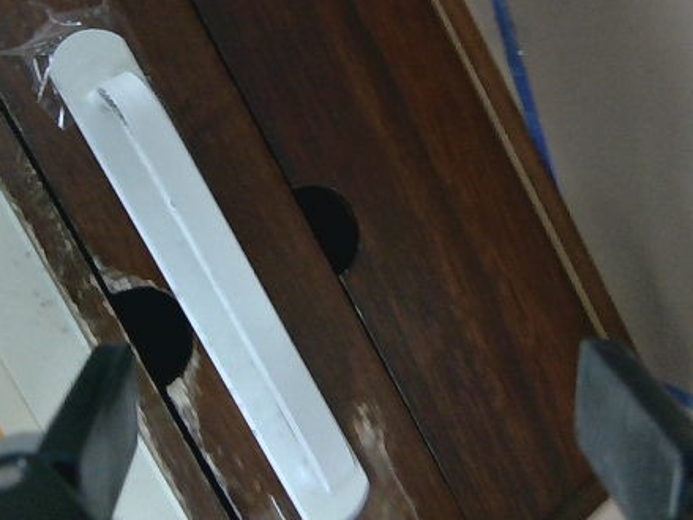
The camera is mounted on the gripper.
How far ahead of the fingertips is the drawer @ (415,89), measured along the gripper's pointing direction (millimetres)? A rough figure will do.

approx. 165 millimeters

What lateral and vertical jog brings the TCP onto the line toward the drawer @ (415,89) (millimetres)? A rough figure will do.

right by 33 millimeters, up by 37 millimeters

